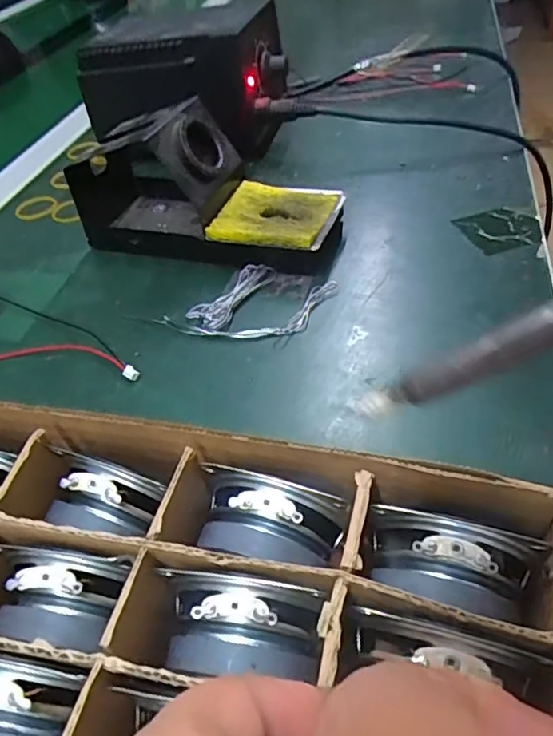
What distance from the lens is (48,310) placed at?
12.80 inches

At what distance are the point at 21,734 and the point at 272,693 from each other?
7.2 centimetres

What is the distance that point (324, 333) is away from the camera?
0.292 meters

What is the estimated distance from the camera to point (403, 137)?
421 millimetres

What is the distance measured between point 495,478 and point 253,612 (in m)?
0.076

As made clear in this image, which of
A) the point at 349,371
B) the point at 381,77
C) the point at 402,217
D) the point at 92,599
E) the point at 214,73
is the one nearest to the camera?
the point at 92,599

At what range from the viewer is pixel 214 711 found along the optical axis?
93 mm

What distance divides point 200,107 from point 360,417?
0.723 ft

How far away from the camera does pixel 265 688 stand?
0.107 m

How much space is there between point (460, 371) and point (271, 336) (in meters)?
0.097

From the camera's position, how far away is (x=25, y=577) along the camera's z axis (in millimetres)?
155

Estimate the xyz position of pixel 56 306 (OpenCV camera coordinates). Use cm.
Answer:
(-13.1, -3.6, 32.8)

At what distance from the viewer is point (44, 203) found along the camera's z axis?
0.421 meters

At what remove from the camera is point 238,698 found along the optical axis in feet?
0.328

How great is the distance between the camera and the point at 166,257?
0.352 meters

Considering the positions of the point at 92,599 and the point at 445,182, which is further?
the point at 445,182

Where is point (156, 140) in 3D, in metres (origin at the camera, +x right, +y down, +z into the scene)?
(-0.066, -0.126, 0.305)

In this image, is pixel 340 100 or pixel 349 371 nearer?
pixel 349 371

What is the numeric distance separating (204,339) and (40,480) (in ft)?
0.415

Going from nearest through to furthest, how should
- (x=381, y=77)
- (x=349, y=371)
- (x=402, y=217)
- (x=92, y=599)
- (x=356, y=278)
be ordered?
(x=92, y=599) < (x=349, y=371) < (x=356, y=278) < (x=402, y=217) < (x=381, y=77)

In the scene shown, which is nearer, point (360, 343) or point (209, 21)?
point (360, 343)

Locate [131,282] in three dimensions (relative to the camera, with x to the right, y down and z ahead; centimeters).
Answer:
(-9.0, -5.3, 34.1)

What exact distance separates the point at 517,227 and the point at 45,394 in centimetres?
29.2
